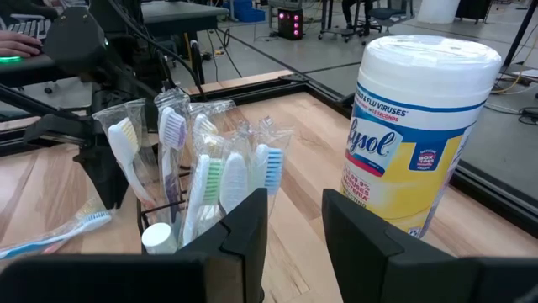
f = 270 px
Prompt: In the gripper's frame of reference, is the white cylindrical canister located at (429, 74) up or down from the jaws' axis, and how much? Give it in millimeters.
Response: 39 mm up

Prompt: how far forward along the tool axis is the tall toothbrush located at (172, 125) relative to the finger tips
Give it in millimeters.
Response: Roughly 85 mm

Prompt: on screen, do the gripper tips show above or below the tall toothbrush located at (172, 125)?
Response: Below

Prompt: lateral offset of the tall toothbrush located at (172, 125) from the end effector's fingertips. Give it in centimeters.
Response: 7.6 cm left

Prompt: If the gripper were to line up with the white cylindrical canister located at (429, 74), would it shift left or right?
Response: Right

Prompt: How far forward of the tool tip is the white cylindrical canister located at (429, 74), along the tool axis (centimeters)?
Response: Roughly 11.1 cm

